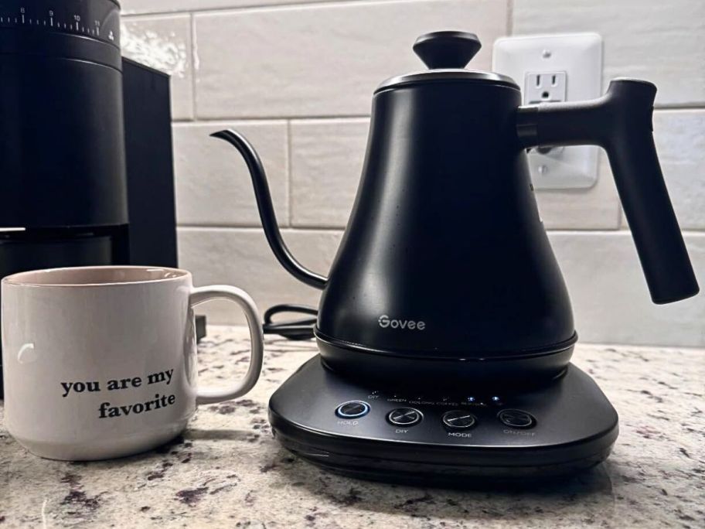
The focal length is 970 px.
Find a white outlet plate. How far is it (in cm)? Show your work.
Position in the image: (550, 84)
Opposite edges: (545, 35), (571, 188)
Size in the image = √((571 − 545)² + (188 − 35)²) = 155 px
Physical size ≈ 12.7 cm
Distance = focal length × physical size / size in the image = 970 × 12.7 / 155 = 79.5 cm
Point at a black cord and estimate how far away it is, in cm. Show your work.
Position in the image: (291, 325)
Opposite edges: (264, 321), (315, 323)
Size in the image = √((315 − 264)² + (323 − 321)²) = 51 px
Physical size ≈ 4.3 cm
Distance = focal length × physical size / size in the image = 970 × 4.3 / 51 = 81.8 cm
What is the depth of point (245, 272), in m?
0.887
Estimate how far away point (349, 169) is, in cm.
85.0
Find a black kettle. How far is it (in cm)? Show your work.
Position in the image: (472, 224)
Opposite edges: (318, 321), (650, 116)
Size in the image = √((650 − 318)² + (321 − 116)²) = 390 px
Physical size ≈ 21.5 cm
Distance = focal length × physical size / size in the image = 970 × 21.5 / 390 = 53.5 cm
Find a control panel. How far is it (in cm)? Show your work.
Position in the image: (442, 428)
Opposite edges: (269, 418), (615, 431)
Size in the image = √((615 − 269)² + (431 − 418)²) = 346 px
Physical size ≈ 17.8 cm
Distance = focal length × physical size / size in the image = 970 × 17.8 / 346 = 49.9 cm
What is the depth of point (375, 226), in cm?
55.2
